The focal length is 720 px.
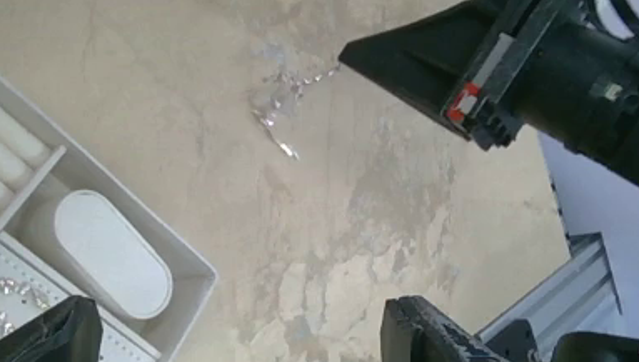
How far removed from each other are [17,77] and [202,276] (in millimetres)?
157

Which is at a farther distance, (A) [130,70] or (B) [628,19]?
(A) [130,70]

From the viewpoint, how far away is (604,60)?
34.3cm

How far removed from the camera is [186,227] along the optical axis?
0.458 meters

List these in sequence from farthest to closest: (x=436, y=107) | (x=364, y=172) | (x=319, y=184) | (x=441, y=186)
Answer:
(x=441, y=186) > (x=364, y=172) > (x=319, y=184) > (x=436, y=107)

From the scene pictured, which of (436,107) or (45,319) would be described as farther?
(436,107)

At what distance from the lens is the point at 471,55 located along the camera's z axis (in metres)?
0.372

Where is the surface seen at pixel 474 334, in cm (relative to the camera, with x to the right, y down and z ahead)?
(14.0, 13.9, 65.4)

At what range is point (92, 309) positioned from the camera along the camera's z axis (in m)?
0.139

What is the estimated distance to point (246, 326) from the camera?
0.478m

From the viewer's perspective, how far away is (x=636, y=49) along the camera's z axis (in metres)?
0.346

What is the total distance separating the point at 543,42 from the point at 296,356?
275 mm

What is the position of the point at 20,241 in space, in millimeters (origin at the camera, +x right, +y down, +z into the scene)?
(-133, 27, 311)

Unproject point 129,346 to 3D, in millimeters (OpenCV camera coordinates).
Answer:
(-90, 78, 333)

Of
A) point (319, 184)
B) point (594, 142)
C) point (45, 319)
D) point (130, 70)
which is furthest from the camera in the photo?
point (319, 184)

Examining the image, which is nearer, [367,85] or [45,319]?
[45,319]

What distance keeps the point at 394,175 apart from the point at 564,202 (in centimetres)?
32.5

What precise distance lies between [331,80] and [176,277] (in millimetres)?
261

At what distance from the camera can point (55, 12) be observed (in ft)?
1.373

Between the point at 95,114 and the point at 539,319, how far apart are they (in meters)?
0.496

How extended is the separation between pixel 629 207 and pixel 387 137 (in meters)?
0.345

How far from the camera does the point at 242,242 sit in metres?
0.488

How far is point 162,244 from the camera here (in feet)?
1.159
